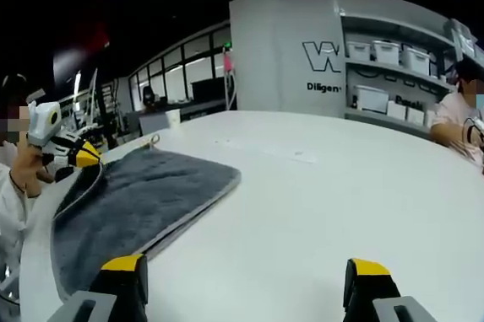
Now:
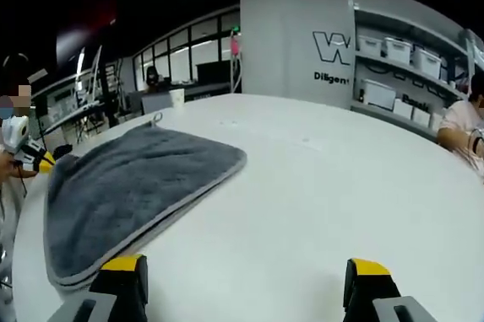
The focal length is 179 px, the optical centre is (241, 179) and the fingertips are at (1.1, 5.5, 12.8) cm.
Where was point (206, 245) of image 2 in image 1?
[205, 260]
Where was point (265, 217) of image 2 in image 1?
[260, 231]
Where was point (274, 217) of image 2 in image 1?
[268, 230]
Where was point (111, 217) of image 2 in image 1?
[114, 237]
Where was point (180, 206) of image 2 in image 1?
[180, 225]
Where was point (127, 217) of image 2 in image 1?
[130, 236]
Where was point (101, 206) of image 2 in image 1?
[105, 227]
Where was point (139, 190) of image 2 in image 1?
[141, 211]
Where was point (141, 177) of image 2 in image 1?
[142, 198]
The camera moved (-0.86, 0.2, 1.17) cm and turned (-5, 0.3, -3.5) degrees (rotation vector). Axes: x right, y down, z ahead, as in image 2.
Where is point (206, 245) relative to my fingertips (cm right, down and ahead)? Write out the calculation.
In image 1: (205, 260)
Lens distortion: small
With the camera's turn undone = (205, 260) rotated by (5, -0.3, 3.5) degrees = (201, 240)
Shift in x = 201 - 206 = -5 px, too small to triangulate
Estimated depth: about 14.8 cm
Right of the camera: about -3.1 cm
Down from the camera: about 5.8 cm
From the fingertips = (right, down, depth) - fingertips = (-3.1, 5.8, 14.8) - (1.1, 5.5, 12.8) = (-4.2, 0.3, 2.0) cm
Would the fingertips close on that exact spot? no
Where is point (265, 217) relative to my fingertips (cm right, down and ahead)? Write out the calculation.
In image 1: (260, 231)
Lens distortion: small
With the camera's turn undone = (260, 231) rotated by (5, -0.3, 3.5) degrees = (256, 215)
Shift in x = 256 - 265 = -9 px, too small to triangulate
Estimated depth: about 17.6 cm
Right of the camera = (x - centre x) * depth / focal length = (265 - 241) * 17.6 / 179 = 2.4 cm
Down from the camera = (y - centre y) * depth / focal length = (217 - 179) * 17.6 / 179 = 3.7 cm
From the fingertips = (right, down, depth) - fingertips = (2.4, 3.7, 17.6) - (1.1, 5.5, 12.8) = (1.3, -1.8, 4.8) cm
Would the fingertips close on that exact spot? no
